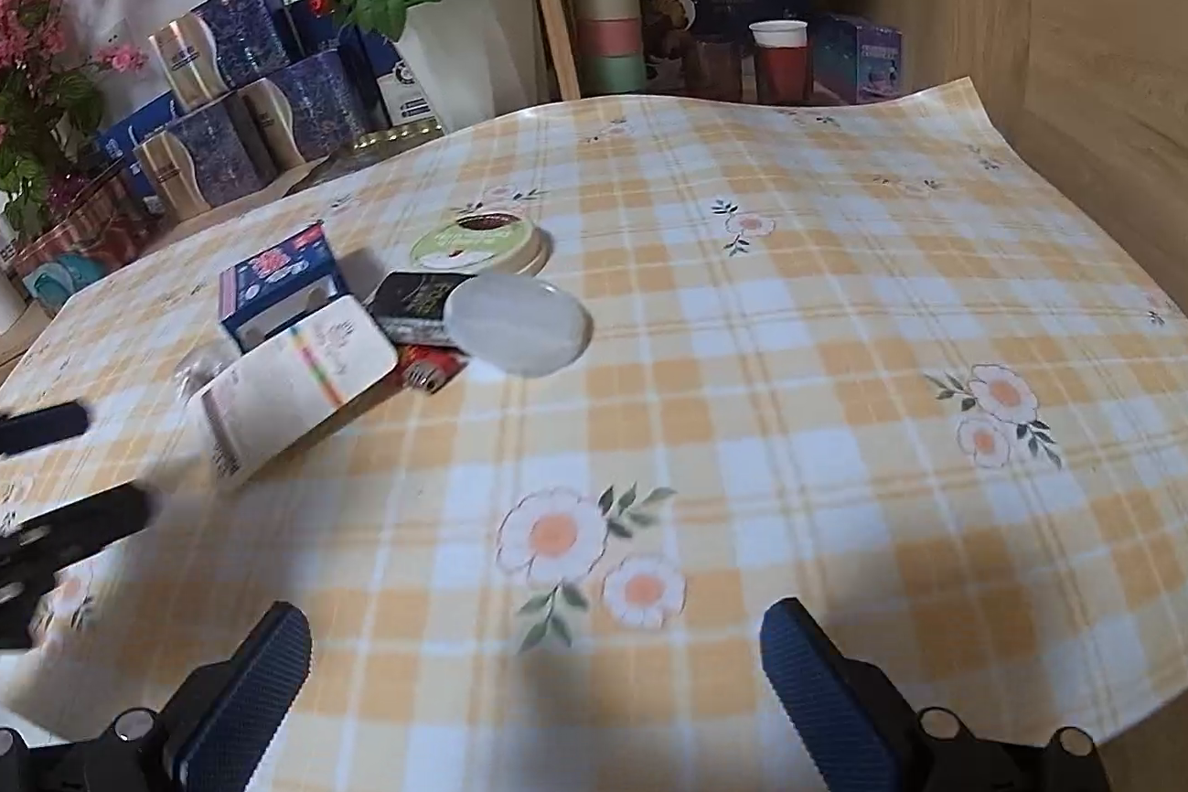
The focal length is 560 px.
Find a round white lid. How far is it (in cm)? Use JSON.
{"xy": [519, 325], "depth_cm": 25.5}
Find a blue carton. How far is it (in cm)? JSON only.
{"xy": [117, 143], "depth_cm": 71.9}
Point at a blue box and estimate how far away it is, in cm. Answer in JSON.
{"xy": [290, 279], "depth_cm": 29.4}
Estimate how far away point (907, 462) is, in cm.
18.3
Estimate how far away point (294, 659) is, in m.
0.100
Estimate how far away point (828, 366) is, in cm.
22.2
